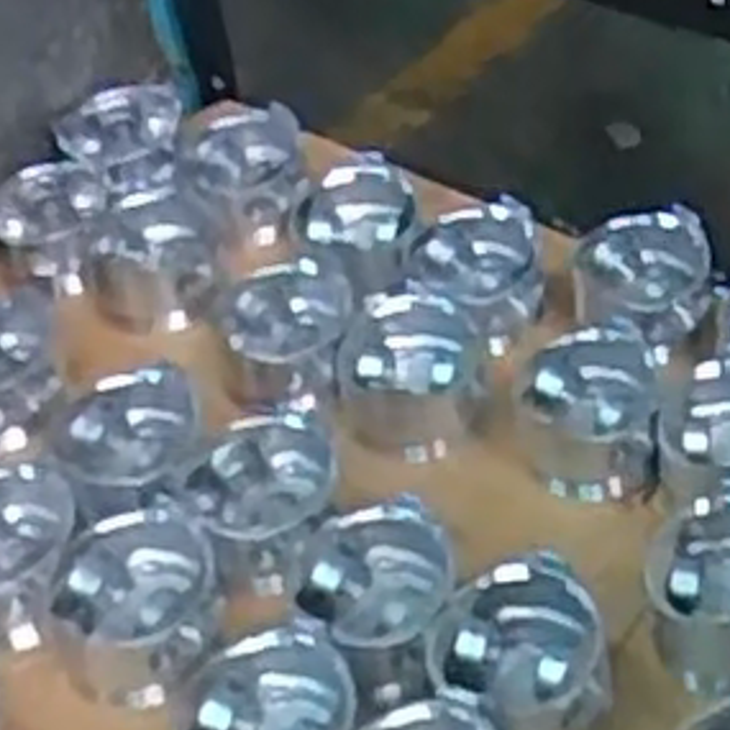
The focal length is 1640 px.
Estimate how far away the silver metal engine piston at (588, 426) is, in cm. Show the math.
Endpoints: (588, 327), (588, 503)
True size ≈ 8.7 cm
Size in pixels = 503 − 327 = 176 px
Depth = focal length × true size ÷ size in pixels = 1640 × 8.7 ÷ 176 = 81.1 cm
